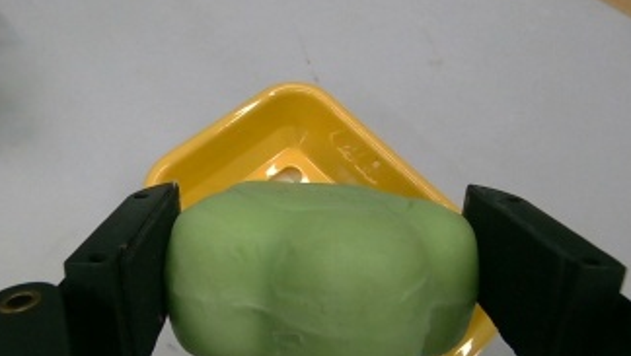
- camera to the yellow soap dish seen at (314, 142) distance pls
- 19.7 cm.
- distance camera the surface at (409, 320)
- About 6.8 cm.
- Let me know the depth of the surface at (189, 339).
- Close to 7.7 cm.
- Say the depth of the surface at (622, 162).
- It's about 22.7 cm away.
- From where this photo was taken, how far away is the surface at (24, 55)?
- Depth: 23.1 cm.
